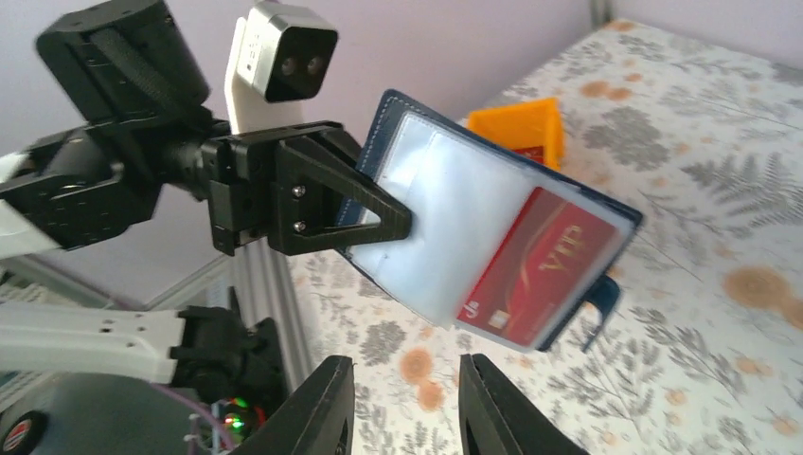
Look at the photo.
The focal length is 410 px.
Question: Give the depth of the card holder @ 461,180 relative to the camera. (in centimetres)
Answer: 19.7 cm

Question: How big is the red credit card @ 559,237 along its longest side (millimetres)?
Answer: 81 mm

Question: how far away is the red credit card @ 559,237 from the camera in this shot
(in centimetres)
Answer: 20.5 cm

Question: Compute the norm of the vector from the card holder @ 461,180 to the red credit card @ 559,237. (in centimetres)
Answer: 5.8 cm

